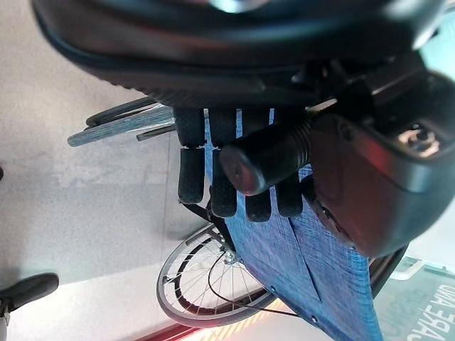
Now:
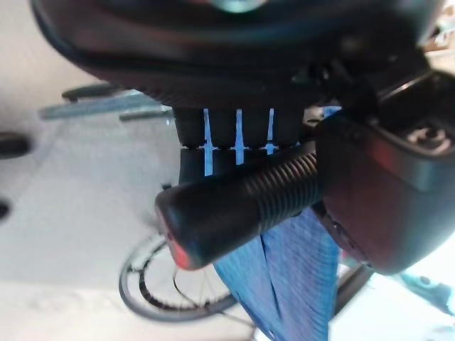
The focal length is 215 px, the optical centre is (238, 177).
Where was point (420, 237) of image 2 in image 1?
on the gripper
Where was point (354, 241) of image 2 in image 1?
on the gripper
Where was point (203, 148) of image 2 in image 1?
on the gripper
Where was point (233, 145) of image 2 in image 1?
hidden
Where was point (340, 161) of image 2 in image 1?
on the gripper
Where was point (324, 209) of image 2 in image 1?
on the gripper
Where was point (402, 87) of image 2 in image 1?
moved
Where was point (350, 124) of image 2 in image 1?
on the gripper
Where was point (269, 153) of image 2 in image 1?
hidden
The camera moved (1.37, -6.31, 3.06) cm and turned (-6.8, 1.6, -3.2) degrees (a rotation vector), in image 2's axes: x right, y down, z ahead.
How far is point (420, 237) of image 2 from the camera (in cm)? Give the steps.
Match in image 1: it moves with the camera, so can't triangulate
Estimated depth ~ 6.2 cm
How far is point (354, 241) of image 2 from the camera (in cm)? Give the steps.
Match in image 1: it moves with the camera, so can't triangulate
Estimated depth ~ 8.4 cm
